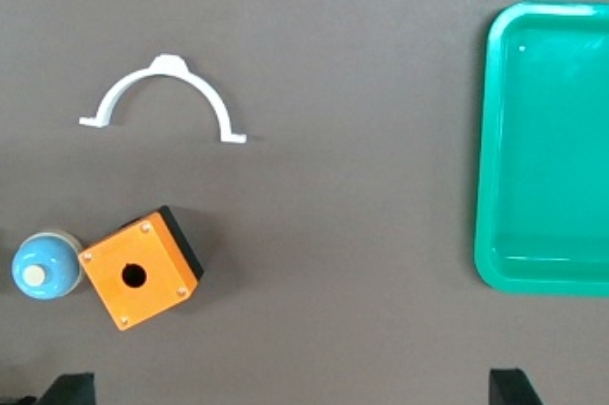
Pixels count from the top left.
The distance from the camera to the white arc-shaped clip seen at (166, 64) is 24 inches.
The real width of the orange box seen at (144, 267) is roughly 3 inches.
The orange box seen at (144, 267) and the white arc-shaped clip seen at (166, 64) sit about 7 inches from each other.
